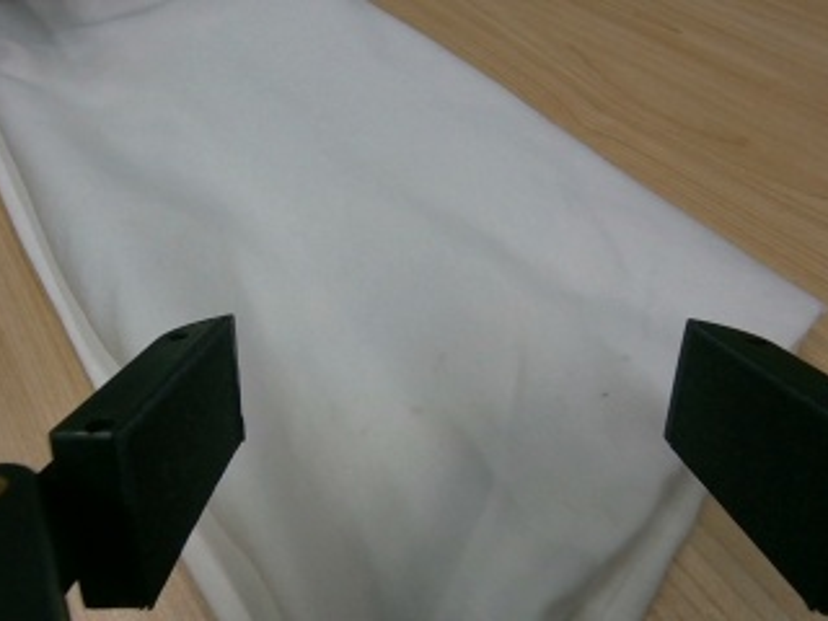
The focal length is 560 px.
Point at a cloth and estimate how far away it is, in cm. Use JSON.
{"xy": [373, 234], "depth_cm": 19.4}
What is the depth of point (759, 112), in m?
0.25
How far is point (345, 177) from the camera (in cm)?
20.9
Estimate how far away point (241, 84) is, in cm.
24.1
